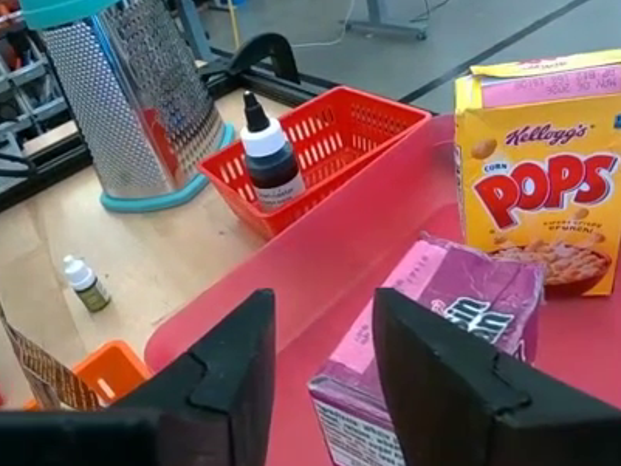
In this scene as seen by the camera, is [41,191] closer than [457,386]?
No

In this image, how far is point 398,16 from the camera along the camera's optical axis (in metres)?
3.08

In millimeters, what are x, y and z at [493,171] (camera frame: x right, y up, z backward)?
(92, 32, -260)

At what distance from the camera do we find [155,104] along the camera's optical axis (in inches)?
16.94

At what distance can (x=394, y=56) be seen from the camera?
2.65m

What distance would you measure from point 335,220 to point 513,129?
11.8cm

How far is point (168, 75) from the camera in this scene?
43.8cm

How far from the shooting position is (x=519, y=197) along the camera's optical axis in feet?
0.87

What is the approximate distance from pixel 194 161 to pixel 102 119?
90 millimetres

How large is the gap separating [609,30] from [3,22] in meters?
2.59

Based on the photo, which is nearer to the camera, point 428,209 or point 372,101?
point 428,209

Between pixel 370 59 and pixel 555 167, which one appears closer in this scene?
pixel 555 167

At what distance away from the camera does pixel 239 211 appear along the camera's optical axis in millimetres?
383

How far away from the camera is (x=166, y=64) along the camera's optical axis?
0.44 meters

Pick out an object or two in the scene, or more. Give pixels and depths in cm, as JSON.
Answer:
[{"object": "pink tray", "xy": [287, 273], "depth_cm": 30.8}, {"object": "pink box", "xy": [480, 290], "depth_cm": 15.3}]

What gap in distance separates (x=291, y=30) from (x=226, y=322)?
3462mm

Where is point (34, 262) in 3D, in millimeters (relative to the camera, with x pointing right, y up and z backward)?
(-254, -27, -442)

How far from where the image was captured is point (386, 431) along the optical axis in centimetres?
13.0
